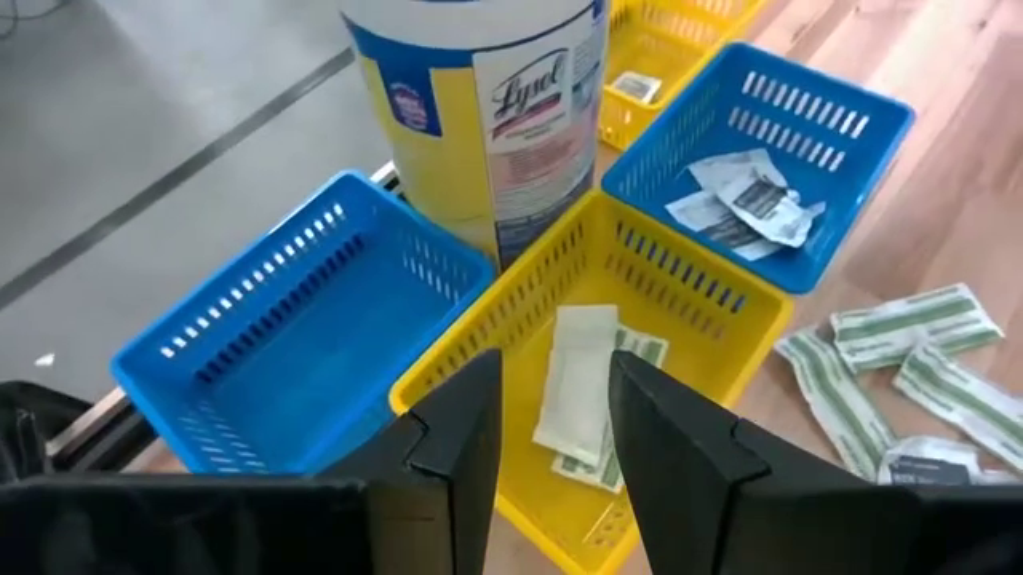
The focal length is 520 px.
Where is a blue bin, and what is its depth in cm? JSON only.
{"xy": [258, 376], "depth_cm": 28.8}
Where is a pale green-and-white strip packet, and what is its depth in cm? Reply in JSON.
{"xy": [857, 430], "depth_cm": 25.3}
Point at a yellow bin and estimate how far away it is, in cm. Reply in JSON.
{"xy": [609, 257], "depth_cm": 29.6}
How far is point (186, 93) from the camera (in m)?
1.843
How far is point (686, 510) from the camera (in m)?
0.072
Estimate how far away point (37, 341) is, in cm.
135.8
